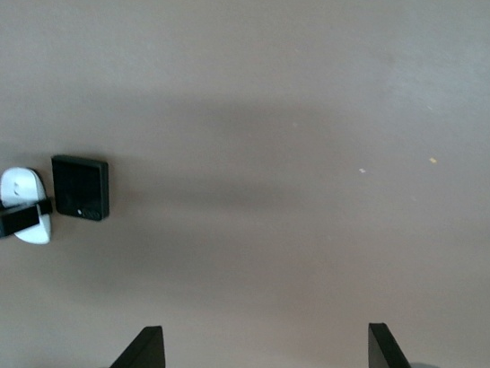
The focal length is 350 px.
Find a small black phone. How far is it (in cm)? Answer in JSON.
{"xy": [81, 178], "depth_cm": 46.1}
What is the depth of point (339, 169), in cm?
42.7
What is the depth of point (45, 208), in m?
0.485
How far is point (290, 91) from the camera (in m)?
0.407
